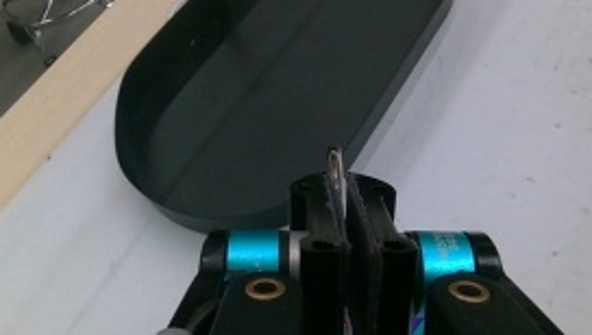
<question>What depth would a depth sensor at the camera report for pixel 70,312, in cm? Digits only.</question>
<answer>26.7</answer>
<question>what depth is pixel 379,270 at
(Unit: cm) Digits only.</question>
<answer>7.6</answer>
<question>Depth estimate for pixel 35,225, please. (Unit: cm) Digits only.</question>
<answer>29.8</answer>
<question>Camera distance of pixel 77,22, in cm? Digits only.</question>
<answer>131.4</answer>
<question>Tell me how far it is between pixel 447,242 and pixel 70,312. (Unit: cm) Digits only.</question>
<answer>25.2</answer>
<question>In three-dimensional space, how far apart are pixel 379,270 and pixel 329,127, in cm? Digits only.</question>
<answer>23.3</answer>
